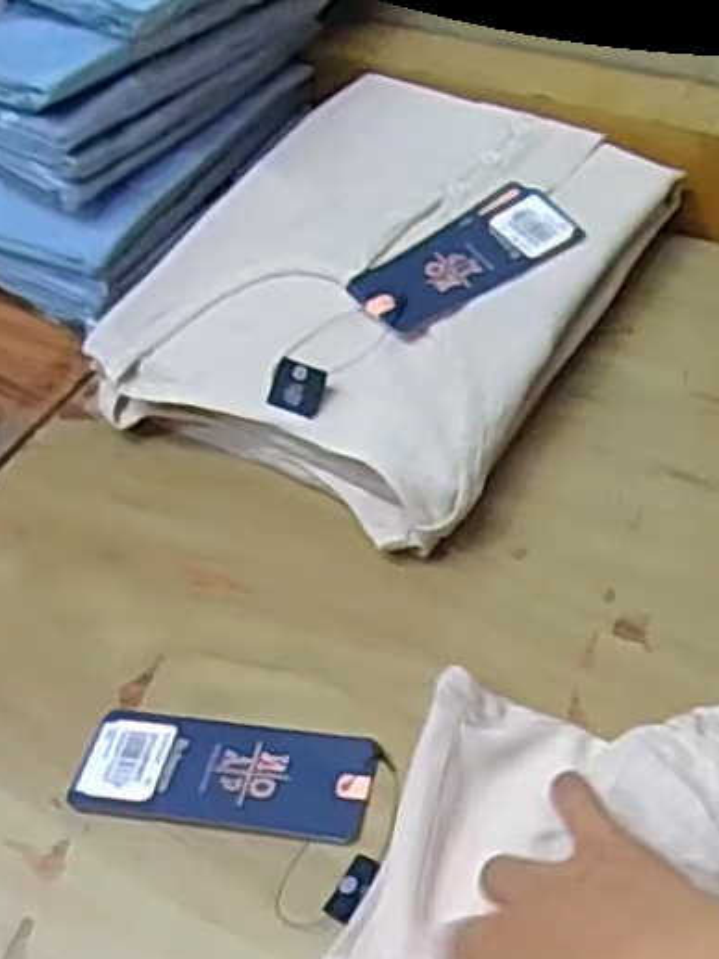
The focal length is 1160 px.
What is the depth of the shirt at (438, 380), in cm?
60.9
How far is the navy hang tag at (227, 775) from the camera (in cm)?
46.6
